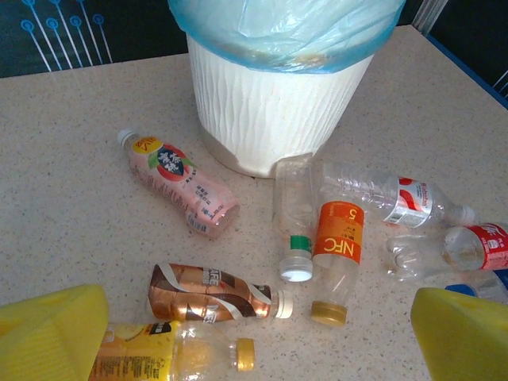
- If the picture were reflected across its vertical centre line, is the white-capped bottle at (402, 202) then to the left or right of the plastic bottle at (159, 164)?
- left
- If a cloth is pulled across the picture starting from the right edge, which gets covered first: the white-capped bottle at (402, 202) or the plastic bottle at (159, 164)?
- the white-capped bottle
